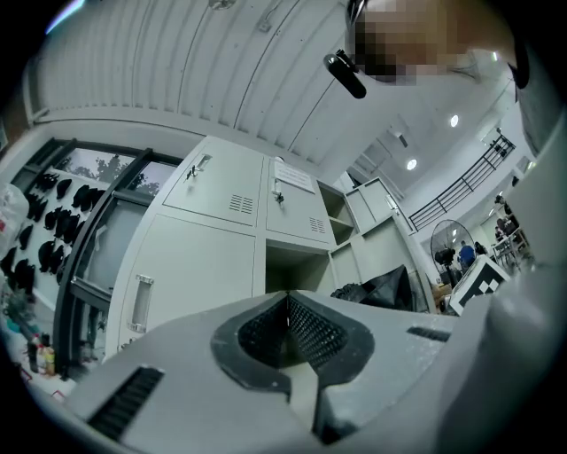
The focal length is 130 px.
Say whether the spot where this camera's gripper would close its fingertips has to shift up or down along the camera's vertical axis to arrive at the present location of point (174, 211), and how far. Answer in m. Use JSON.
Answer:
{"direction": "up", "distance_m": 0.091}

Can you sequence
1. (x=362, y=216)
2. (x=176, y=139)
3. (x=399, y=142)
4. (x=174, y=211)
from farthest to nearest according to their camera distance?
(x=399, y=142)
(x=176, y=139)
(x=362, y=216)
(x=174, y=211)

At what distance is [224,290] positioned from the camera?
25.4 centimetres

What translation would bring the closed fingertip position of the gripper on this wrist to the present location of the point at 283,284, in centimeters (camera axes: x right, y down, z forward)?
(-1.7, 28.4, 62.8)

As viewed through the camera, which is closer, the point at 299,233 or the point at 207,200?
the point at 207,200

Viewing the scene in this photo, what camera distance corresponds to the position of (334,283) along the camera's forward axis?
0.432 metres

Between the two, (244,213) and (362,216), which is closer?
(244,213)

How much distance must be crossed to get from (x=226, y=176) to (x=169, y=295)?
0.396 metres

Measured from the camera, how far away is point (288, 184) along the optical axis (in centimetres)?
58.3

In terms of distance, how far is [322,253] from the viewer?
18.79 inches

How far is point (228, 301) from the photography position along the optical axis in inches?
9.67

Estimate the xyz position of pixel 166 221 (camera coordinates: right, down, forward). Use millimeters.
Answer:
(-286, -12, 264)

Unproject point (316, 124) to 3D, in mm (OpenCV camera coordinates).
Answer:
(391, -1242, 1385)

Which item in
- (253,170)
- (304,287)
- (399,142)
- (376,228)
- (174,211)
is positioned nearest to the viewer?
(174,211)

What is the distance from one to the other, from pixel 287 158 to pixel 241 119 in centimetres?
74.4

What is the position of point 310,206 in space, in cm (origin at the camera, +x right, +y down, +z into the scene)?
(11.3, -8.7, 57.5)

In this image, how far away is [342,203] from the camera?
0.887 m

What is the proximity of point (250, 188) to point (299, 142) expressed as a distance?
1509 millimetres

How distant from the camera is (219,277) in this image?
264mm

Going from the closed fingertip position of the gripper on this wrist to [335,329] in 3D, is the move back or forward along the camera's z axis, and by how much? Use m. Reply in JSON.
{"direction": "back", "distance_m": 0.057}

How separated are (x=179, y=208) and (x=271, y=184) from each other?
0.342 m

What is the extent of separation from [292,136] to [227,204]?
5.203ft

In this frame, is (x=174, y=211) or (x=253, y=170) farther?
(x=253, y=170)

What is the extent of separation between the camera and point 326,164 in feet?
5.695

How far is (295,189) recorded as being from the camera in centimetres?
59.1

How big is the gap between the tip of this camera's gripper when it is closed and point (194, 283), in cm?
23.6

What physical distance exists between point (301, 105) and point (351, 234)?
149.0 centimetres
